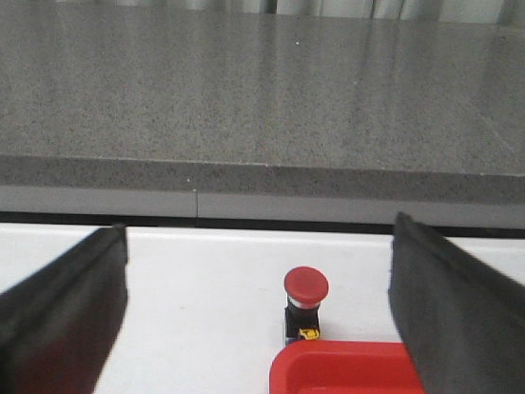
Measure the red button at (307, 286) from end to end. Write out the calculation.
Actual size ≈ 3.7 cm
Endpoints: (286, 275), (325, 295)
Apparent size = √((325 - 286)² + (295 - 275)²) = 44 px
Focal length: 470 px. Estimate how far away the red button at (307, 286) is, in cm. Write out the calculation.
Depth = focal length × actual size / apparent size = 470 × 3.7 / 44 = 39.5 cm
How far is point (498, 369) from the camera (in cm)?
7.4
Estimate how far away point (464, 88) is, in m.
0.730
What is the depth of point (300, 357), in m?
0.390
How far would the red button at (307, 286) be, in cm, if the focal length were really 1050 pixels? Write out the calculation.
Depth = focal length × actual size / apparent size = 1050 × 3.7 / 44 = 88.3 cm
